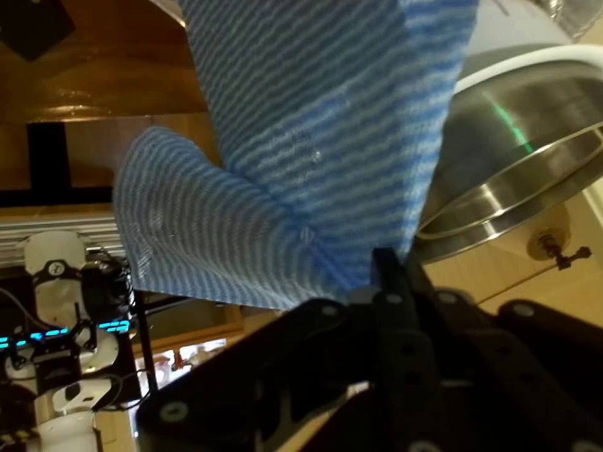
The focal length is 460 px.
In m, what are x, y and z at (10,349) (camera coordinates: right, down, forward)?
(-0.830, 0.353, 1.325)

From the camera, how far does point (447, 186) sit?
344 mm

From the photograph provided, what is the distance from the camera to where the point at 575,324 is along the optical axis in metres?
0.113

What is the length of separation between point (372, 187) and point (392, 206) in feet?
0.035

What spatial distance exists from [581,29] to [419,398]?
1.741 ft

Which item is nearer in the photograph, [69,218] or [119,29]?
[119,29]

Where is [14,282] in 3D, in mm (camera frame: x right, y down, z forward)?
(-861, 171, 1390)

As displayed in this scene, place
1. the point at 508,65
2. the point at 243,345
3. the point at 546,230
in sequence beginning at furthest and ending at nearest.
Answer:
the point at 546,230, the point at 508,65, the point at 243,345

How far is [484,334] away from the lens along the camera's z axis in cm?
10.2

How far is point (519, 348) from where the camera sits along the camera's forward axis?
9.7cm

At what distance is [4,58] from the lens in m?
0.413

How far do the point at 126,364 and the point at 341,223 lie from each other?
55.99 inches

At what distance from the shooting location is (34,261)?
1.308m

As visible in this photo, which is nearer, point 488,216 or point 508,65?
point 508,65

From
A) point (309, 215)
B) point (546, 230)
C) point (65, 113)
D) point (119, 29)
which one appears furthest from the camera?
point (546, 230)

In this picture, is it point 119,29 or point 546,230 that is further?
point 546,230

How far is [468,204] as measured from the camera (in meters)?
0.499

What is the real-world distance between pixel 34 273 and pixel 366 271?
54.31 inches

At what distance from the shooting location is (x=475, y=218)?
50.5 centimetres

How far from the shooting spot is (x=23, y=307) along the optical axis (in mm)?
1364

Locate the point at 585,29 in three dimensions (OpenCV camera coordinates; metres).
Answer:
(0.294, -0.203, 0.475)

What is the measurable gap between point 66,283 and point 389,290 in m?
1.428

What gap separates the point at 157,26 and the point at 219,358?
402 millimetres
